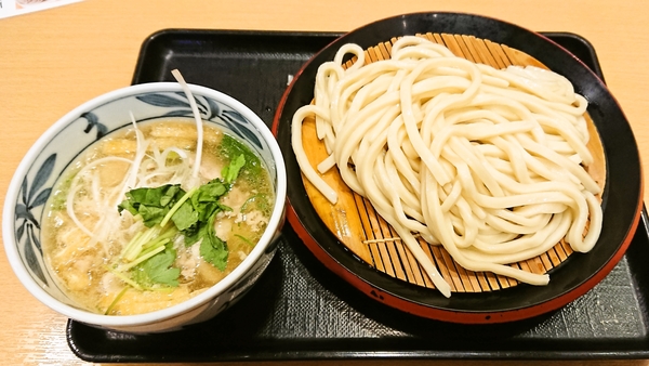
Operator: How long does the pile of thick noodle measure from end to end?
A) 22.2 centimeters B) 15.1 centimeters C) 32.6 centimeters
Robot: A) 22.2 centimeters
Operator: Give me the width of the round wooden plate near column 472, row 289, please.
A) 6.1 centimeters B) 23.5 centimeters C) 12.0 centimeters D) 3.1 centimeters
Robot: B) 23.5 centimeters
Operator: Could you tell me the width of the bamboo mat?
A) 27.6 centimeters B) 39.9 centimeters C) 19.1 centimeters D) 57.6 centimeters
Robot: C) 19.1 centimeters
